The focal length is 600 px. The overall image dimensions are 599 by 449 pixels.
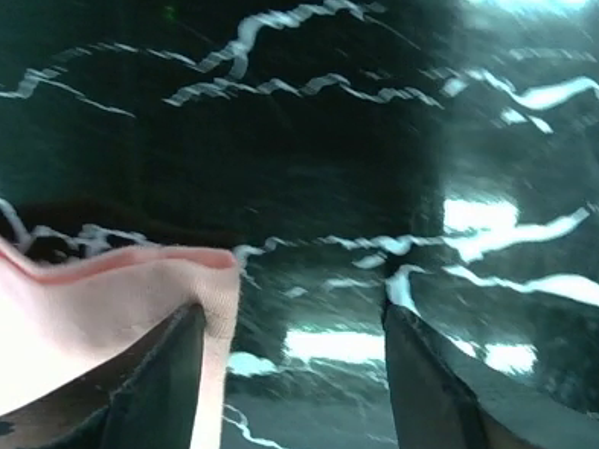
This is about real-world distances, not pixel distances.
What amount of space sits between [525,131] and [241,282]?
0.07 m

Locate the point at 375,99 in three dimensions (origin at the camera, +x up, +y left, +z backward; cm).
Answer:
(2.5, -1.5, -12.1)

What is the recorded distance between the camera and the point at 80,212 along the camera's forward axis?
0.450 ft

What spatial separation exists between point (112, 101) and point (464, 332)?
100 mm

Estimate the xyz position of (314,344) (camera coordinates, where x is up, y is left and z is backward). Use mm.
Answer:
(-31, -4, -155)

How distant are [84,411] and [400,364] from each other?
0.234 feet

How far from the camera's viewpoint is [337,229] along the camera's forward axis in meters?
0.14

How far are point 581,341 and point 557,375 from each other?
0.01 m

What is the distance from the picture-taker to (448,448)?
3.48 inches

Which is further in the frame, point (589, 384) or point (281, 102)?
point (589, 384)

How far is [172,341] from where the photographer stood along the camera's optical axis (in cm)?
11.9

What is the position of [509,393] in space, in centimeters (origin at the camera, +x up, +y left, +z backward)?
(-2.6, -3.2, -9.0)

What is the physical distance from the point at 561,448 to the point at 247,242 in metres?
0.09

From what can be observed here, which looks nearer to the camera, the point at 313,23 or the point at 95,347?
the point at 313,23

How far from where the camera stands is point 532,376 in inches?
6.24

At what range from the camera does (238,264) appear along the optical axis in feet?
0.47

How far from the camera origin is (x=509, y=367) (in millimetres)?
157

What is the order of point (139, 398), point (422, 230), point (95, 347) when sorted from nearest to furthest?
point (139, 398), point (422, 230), point (95, 347)

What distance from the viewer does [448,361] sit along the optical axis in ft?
0.35

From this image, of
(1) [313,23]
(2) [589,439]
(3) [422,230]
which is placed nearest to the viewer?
(2) [589,439]

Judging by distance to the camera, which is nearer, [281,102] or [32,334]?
[281,102]

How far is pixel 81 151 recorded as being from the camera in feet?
0.42

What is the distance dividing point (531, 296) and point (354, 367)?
1.92 inches
